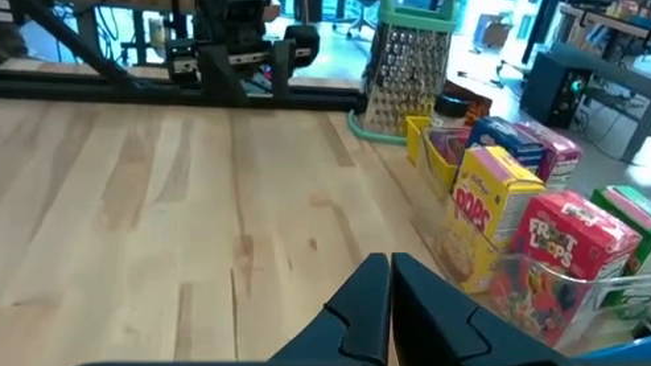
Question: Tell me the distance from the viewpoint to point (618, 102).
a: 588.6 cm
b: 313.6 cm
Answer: b

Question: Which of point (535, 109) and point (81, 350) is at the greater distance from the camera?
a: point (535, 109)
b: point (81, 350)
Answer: a

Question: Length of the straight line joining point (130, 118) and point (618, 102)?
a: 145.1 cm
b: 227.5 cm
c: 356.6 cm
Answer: c

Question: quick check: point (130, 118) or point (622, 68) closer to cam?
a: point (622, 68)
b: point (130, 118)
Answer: b

